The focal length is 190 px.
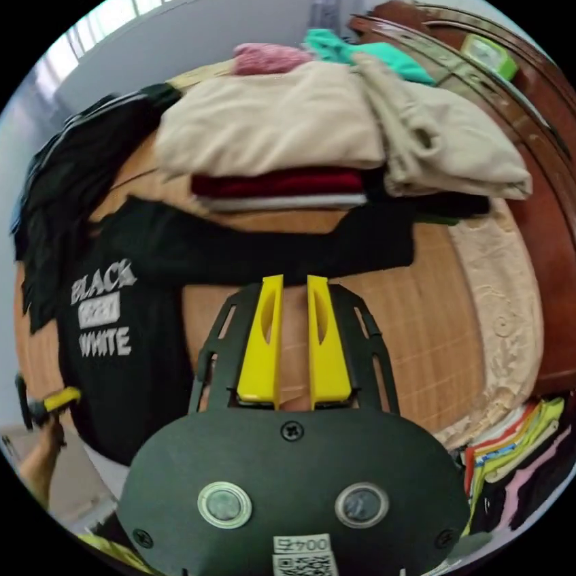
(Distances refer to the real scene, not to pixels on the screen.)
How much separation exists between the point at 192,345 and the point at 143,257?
21.6cm

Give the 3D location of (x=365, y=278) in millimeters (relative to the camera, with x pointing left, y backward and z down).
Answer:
(-154, -355, -19)

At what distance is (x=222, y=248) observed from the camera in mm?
342

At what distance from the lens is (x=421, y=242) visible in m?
0.371

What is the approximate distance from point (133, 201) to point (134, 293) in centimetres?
24.9

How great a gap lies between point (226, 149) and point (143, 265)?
28.8 cm

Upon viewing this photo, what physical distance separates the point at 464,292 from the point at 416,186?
304mm

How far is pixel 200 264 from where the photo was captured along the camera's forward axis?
0.334 m

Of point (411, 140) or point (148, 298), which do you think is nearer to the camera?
point (411, 140)

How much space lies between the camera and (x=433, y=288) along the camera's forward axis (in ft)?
1.135

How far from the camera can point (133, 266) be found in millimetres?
343

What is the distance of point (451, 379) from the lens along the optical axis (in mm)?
297

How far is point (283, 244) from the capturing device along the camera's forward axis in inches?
13.92

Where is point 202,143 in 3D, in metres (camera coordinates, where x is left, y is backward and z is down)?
(0.128, -0.214, -0.211)

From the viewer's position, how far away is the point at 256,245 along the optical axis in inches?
13.76

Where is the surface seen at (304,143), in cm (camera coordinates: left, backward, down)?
(-2.3, -23.6, -21.9)

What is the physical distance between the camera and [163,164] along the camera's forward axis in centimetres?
21.6

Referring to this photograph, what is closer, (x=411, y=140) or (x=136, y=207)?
(x=411, y=140)

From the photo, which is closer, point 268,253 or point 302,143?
point 302,143

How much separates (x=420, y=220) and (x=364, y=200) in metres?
0.169

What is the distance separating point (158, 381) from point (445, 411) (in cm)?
63.1
